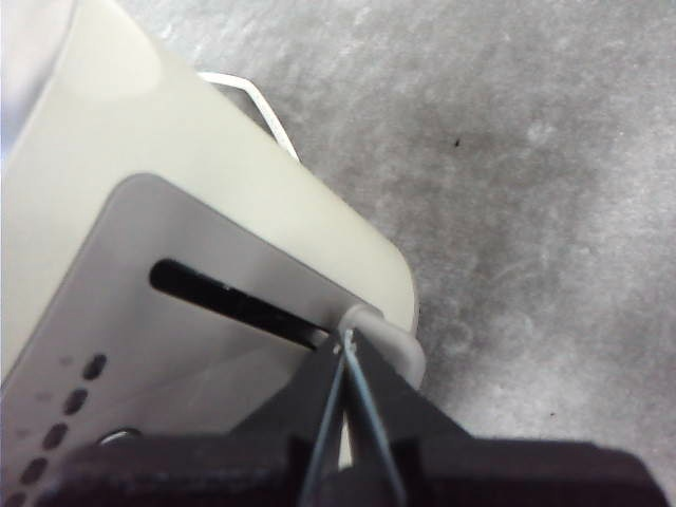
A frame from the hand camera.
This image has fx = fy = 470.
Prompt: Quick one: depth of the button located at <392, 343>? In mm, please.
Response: The button located at <392, 343> lies at roughly 145 mm from the camera.

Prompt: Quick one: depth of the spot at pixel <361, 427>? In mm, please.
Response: The spot at pixel <361, 427> lies at roughly 100 mm from the camera.

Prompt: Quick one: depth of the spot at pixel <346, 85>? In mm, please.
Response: The spot at pixel <346, 85> lies at roughly 302 mm from the camera.

